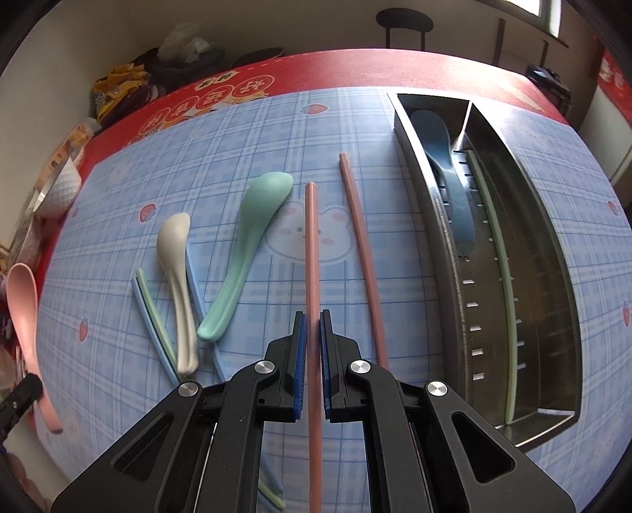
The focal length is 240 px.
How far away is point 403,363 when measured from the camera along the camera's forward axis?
0.127m

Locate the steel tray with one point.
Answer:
[569, 315]

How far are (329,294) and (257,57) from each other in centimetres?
109.6

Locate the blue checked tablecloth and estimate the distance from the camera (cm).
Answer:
[355, 118], 22.6 cm

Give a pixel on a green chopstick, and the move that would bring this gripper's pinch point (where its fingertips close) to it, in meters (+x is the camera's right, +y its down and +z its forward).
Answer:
(501,251), offset (0.136, -0.044, 0.007)

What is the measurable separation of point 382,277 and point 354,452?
0.367ft

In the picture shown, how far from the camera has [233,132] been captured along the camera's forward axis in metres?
0.251

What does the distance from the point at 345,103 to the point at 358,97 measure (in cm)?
2.4

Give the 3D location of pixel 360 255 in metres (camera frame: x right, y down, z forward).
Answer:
(0.032, -0.004, 0.161)

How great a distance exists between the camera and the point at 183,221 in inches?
7.41

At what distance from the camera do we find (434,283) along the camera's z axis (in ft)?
0.469

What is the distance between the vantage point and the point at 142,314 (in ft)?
0.539

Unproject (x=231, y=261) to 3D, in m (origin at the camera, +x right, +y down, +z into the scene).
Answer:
(-0.060, -0.001, 0.176)

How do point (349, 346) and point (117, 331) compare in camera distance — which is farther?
point (117, 331)

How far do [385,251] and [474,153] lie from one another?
5.44 inches

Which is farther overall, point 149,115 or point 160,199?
point 149,115

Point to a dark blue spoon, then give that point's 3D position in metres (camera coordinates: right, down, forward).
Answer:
(450, 185), at (0.101, -0.056, 0.150)

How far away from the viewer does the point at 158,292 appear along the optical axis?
177 millimetres

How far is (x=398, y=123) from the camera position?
0.599 ft

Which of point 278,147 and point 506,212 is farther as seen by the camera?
point 278,147

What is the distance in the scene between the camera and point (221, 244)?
18.4 cm
